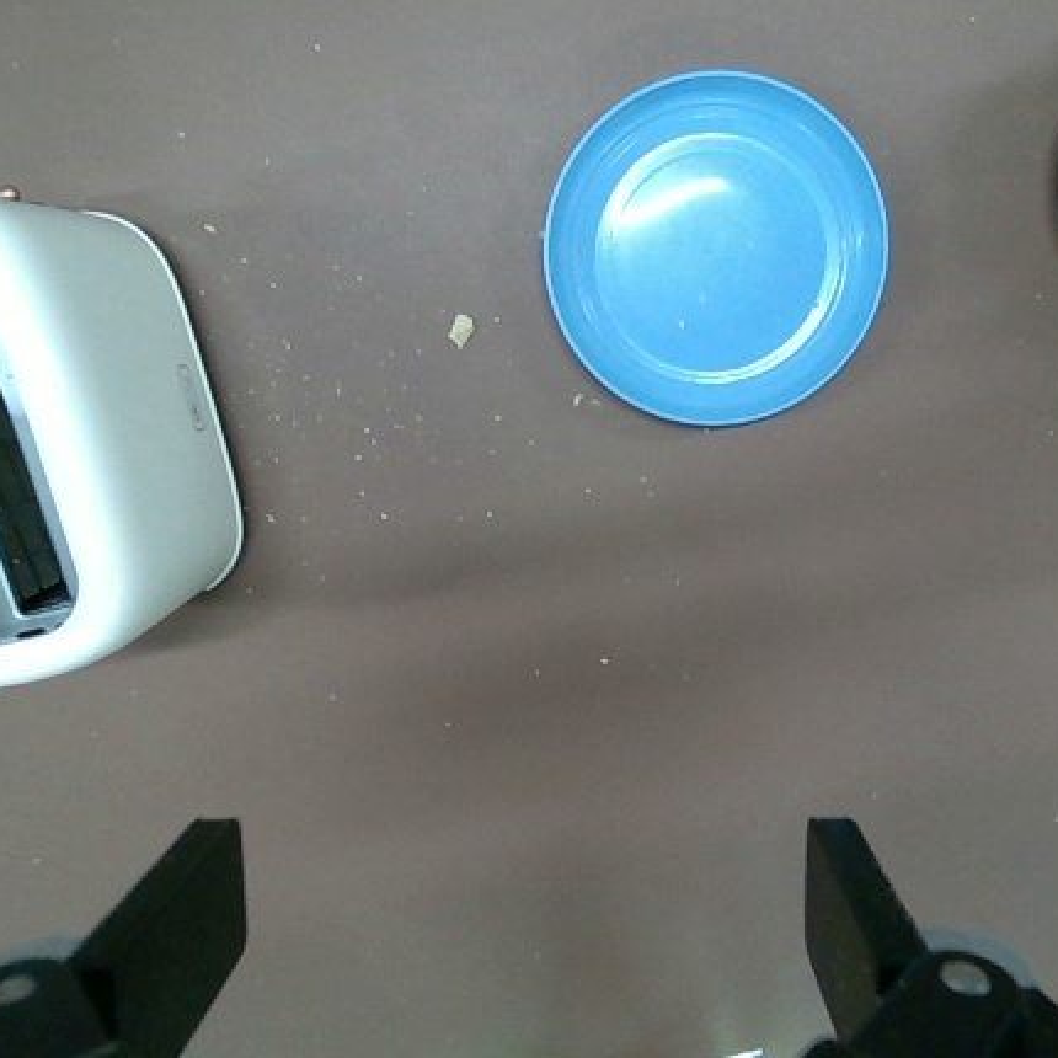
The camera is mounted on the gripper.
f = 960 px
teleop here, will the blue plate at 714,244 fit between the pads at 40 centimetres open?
Yep
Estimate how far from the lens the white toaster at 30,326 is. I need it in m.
~0.409 metres
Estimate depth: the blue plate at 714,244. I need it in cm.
~55.9 centimetres
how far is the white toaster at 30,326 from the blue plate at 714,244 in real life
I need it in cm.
~35.6 centimetres
